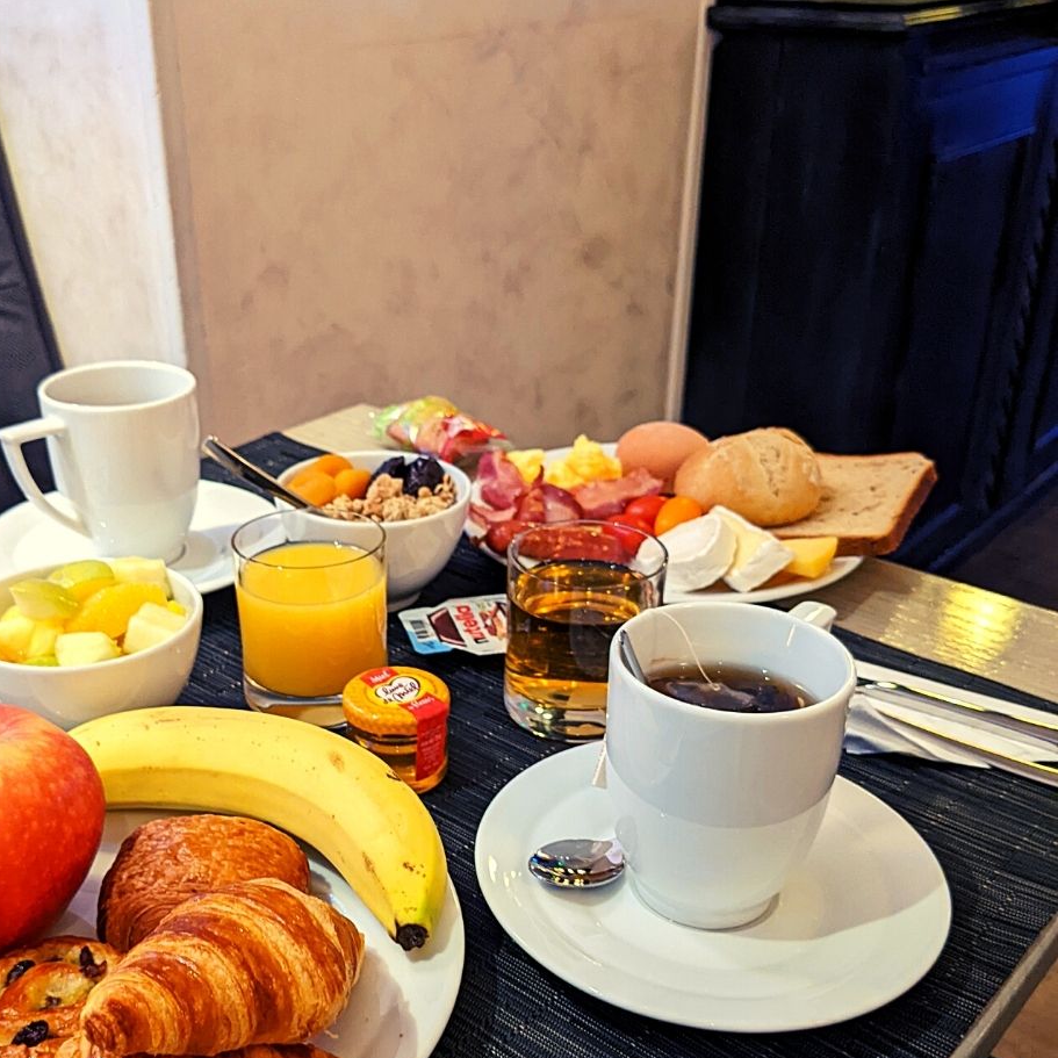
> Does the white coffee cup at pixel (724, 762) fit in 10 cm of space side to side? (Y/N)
Y.
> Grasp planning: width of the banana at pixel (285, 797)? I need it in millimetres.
About 38 mm.
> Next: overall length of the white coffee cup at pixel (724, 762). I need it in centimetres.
About 10.7 cm.
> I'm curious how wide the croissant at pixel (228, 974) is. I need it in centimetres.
About 4.4 cm.
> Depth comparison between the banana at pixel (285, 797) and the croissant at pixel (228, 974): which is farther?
The banana.
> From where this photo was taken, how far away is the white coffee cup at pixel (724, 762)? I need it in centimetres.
About 59.3 cm.
